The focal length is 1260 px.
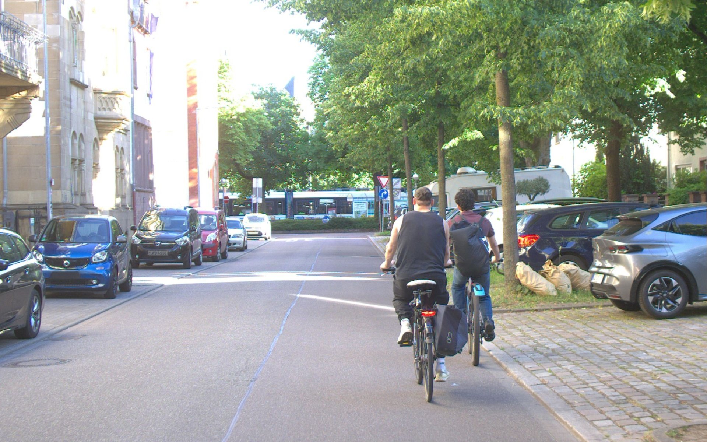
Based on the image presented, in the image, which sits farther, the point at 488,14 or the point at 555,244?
the point at 555,244

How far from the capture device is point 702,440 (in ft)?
27.0

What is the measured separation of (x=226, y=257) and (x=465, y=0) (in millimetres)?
26920

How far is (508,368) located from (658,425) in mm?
3919

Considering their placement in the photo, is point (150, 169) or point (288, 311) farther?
point (150, 169)

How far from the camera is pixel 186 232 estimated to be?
36295mm

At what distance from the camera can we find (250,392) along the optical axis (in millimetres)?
11185

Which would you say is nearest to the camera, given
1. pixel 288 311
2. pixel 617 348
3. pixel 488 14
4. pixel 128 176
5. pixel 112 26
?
pixel 617 348

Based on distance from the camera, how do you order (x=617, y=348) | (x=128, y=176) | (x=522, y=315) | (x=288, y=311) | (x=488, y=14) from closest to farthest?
(x=617, y=348) < (x=488, y=14) < (x=522, y=315) < (x=288, y=311) < (x=128, y=176)

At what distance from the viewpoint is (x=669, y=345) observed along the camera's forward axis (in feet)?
45.1

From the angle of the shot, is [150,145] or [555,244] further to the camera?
[150,145]

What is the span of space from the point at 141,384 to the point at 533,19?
7995 millimetres

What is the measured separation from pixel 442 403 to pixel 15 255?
25.0 ft

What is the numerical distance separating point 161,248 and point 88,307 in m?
13.4

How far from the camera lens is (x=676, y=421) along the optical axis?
908 cm

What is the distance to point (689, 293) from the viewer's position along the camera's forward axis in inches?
627

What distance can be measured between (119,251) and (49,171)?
1228cm

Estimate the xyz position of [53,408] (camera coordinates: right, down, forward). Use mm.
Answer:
(-2503, 1601, 10618)

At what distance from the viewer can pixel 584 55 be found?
16.2 m

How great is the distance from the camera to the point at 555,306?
744 inches

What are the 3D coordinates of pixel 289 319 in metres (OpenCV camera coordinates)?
(-0.90, 1.50, 18.64)

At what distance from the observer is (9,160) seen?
1104 inches

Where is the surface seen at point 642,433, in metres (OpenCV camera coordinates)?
(2.02, 1.49, 8.74)
